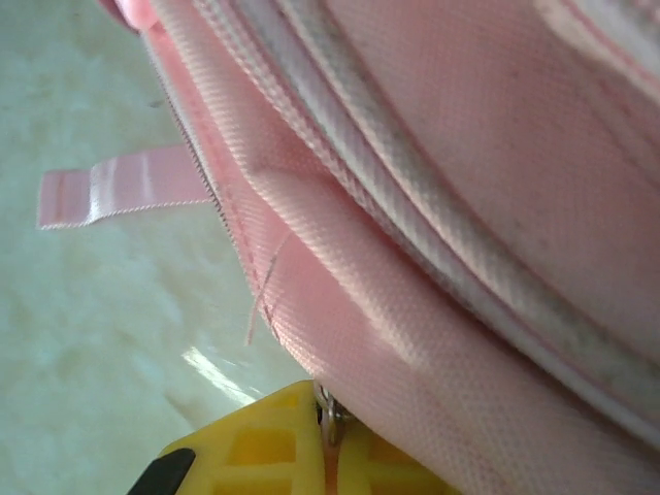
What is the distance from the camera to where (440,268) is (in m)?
0.062

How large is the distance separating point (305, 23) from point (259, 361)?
0.371 feet

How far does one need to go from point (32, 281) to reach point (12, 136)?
0.245ft

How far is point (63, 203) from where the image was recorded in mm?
180

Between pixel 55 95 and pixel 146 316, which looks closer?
pixel 146 316

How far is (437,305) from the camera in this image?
6.2 centimetres

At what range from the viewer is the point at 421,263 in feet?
0.207

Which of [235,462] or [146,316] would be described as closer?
[235,462]

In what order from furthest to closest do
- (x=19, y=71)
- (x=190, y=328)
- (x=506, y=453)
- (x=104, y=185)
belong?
(x=19, y=71)
(x=104, y=185)
(x=190, y=328)
(x=506, y=453)

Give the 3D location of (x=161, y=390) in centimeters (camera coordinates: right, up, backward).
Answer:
(-6.4, -5.2, -15.2)

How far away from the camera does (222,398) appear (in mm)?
145

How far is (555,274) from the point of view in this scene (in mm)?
62

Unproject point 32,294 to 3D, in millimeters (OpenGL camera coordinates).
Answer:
(-131, -19, -176)

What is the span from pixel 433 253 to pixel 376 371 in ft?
0.067

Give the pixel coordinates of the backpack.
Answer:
(464, 206)

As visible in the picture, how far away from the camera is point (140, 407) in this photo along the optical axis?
0.153 m

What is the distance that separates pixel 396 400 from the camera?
6.2 cm

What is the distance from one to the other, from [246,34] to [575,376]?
2.76 inches
